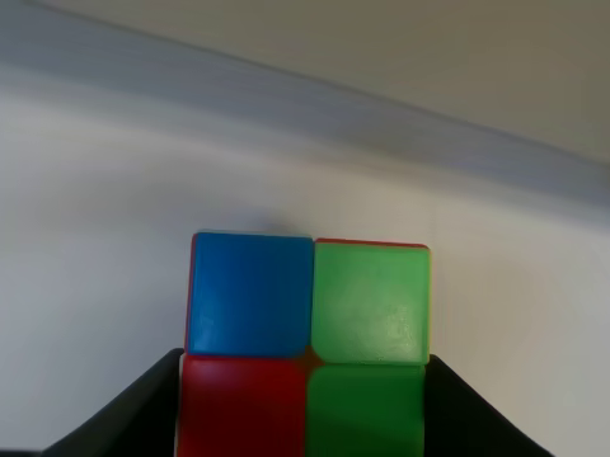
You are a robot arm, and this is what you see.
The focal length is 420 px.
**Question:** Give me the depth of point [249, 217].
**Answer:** 8.1 in

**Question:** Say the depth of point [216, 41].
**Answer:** 9.0 in

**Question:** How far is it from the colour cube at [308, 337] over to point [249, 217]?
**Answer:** 4.9 in

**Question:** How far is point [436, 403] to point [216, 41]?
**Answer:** 8.4 in

